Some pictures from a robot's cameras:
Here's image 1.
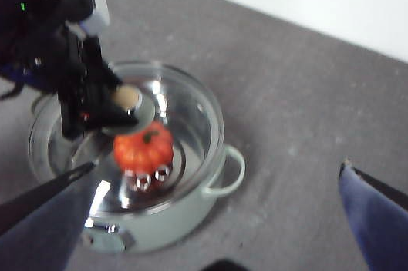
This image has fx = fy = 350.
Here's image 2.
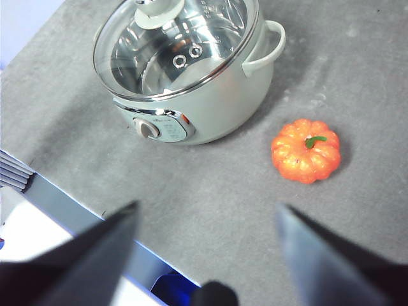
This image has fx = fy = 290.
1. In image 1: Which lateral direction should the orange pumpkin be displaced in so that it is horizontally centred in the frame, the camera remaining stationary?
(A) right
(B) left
(A) right
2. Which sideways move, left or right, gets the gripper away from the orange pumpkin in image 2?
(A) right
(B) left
(B) left
